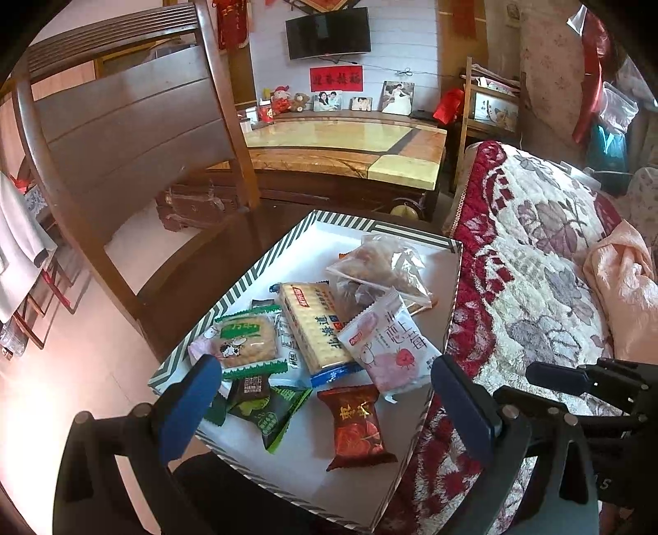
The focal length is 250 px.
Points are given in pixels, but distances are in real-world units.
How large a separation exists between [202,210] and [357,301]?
3.436 feet

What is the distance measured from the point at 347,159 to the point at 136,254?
134.7 cm

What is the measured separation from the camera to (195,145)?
342mm

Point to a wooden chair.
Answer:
(135, 123)

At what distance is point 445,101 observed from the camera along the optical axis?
1.117 meters

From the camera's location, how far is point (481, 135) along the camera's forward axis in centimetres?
103.9

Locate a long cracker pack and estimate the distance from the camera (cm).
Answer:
[314,325], 22.3 cm

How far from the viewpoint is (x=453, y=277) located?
0.280 m

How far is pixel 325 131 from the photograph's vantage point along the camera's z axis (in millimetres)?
942

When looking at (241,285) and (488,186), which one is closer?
(241,285)

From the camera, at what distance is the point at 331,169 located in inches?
23.39

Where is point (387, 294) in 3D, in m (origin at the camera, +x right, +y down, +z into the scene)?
(0.052, 0.009, 0.207)

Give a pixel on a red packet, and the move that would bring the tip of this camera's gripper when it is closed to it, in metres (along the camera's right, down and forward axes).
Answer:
[358, 424], offset (0.024, 0.066, 0.029)

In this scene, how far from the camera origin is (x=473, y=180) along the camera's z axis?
1.485 ft

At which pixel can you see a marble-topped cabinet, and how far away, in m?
[349,143], 0.737 m

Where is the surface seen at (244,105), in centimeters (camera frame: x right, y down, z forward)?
(-84.6, -187.5, 206.2)

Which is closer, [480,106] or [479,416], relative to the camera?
[479,416]

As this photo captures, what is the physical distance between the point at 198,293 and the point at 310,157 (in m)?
0.506

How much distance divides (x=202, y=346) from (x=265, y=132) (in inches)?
46.64

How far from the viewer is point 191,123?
12.46 inches

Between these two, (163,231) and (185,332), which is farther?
(163,231)

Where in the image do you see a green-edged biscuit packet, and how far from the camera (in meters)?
(247,341), 0.190 meters

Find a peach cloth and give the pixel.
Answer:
[624,288]
